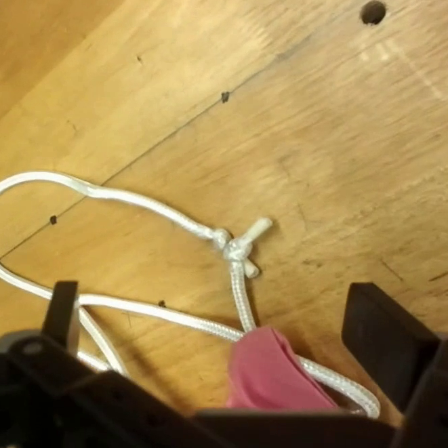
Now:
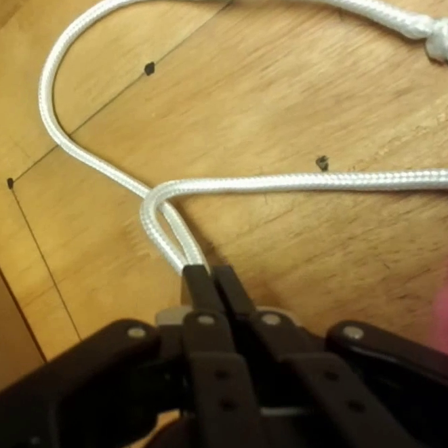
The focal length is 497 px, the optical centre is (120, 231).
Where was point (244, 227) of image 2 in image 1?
[118, 340]
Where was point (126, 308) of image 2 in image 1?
hidden
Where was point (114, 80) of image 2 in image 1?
[29, 224]
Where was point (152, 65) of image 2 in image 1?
[54, 217]
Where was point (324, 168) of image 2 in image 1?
[164, 308]
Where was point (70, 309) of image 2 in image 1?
hidden
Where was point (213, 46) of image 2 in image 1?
[93, 212]
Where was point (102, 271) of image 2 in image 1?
hidden
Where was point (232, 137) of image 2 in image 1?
[108, 278]
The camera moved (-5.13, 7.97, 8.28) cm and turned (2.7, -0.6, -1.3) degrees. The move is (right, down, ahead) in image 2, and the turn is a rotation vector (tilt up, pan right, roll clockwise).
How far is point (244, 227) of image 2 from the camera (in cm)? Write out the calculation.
Same point in image 1: (118, 340)
Lens distortion: small
Corrected for the turn = (118, 340) rotated by (-2.7, 0.6, 1.3) degrees = (120, 365)
Disparity in y = 365 - 227 = 138 px
Pixels from centre = 365 - 231 = 134 px
Depth = (focal length * move down - pixels from centre * move ahead) / disparity = (497 * 7.97 - 134 * 8.28) / 138 = (3961.09 - 1109.52) / 138 = 2851.57 / 138 = 20.7 cm
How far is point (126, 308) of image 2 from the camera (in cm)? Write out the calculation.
Same point in image 1: hidden, so can't triangulate
Estimated depth ≈ 24.0 cm
